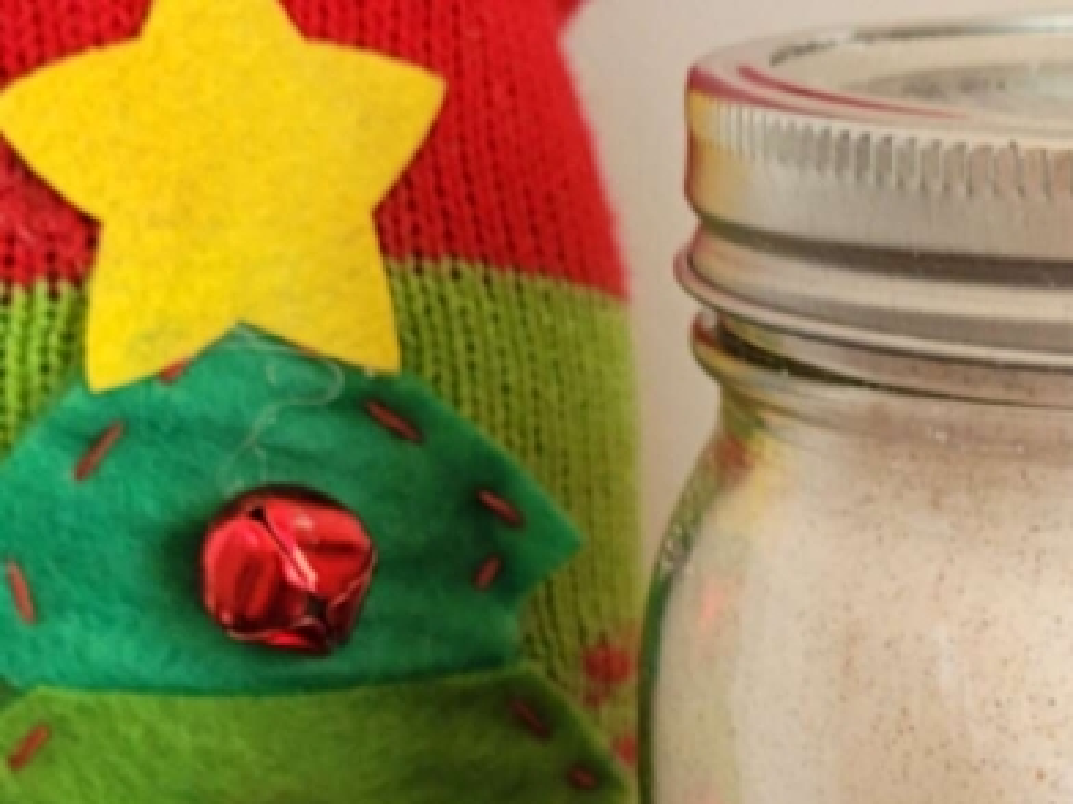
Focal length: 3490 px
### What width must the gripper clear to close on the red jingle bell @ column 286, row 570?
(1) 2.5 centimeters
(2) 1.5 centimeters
(2)

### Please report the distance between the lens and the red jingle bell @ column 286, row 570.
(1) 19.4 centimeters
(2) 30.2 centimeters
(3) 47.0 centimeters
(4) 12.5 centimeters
(2)

